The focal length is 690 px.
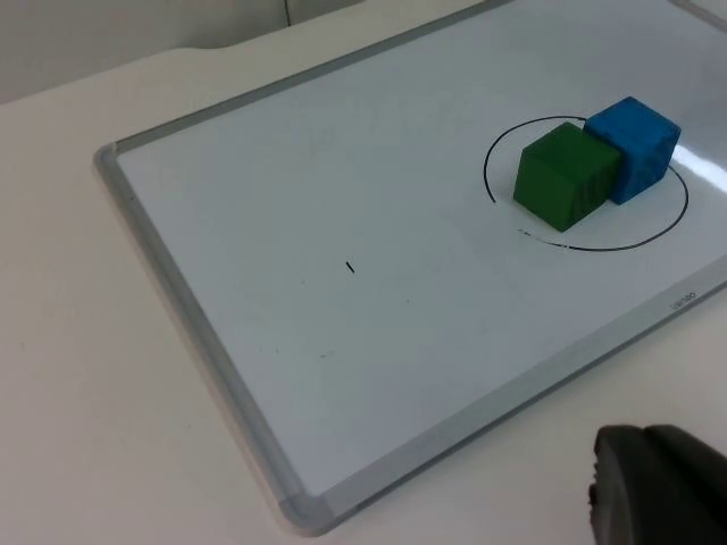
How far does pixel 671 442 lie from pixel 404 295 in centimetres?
37.7

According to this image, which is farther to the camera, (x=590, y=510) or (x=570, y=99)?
(x=570, y=99)

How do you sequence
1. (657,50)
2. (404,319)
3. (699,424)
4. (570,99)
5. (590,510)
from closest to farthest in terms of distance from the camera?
1. (590,510)
2. (699,424)
3. (404,319)
4. (570,99)
5. (657,50)

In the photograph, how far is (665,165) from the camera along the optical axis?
1.735 ft

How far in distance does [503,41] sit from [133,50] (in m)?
0.365

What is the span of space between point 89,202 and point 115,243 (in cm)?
5.6

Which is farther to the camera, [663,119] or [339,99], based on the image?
[339,99]

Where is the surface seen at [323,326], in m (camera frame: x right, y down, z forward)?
(-0.031, 0.028, 0.473)

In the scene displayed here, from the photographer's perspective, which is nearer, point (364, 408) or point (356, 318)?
point (364, 408)

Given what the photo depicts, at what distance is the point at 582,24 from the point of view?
69.5 cm

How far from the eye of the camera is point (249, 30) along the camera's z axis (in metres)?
0.756

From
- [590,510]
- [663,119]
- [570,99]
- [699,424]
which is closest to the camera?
[590,510]

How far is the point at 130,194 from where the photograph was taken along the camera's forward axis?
1.867 feet

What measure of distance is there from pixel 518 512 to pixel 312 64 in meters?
0.471

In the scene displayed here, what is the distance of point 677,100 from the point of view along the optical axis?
60.9 centimetres

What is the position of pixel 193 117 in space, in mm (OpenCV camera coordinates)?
(-157, -151, 630)

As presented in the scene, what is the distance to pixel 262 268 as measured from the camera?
0.510m

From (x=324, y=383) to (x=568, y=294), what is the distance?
17.8 centimetres

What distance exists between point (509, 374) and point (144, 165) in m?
0.353

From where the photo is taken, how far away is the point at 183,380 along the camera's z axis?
45.3cm

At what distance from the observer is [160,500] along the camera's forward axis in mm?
401

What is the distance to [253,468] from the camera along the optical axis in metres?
0.410

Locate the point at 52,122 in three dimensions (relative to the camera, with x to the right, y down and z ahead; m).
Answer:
(-0.287, -0.148, 0.640)
